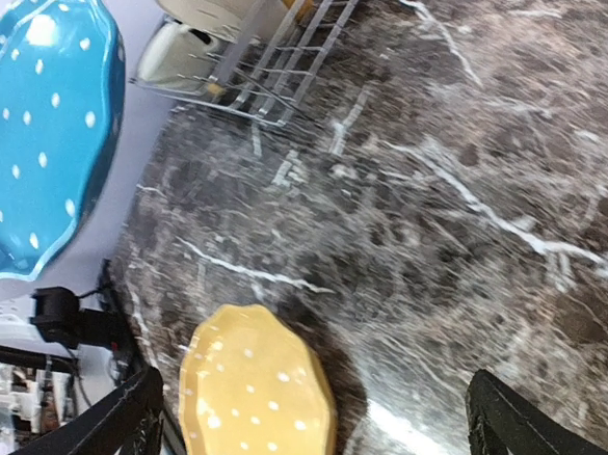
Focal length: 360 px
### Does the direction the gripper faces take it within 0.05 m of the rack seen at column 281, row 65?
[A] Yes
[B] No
B

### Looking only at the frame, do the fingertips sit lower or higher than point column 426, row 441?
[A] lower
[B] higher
B

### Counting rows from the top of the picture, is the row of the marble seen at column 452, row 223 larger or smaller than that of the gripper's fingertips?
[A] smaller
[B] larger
A

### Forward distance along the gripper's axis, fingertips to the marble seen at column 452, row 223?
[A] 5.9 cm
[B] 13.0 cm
B

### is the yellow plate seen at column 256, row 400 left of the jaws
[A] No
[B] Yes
B

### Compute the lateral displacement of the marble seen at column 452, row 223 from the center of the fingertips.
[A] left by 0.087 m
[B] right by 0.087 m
B

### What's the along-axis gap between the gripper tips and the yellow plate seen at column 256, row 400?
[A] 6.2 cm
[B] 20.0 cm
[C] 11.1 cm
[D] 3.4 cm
C

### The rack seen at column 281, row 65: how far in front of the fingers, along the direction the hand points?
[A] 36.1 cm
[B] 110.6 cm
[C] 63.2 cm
A

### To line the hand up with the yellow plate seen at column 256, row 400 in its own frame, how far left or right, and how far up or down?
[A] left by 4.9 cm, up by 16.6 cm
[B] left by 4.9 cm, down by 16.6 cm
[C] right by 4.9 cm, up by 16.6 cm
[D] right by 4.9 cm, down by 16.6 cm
B

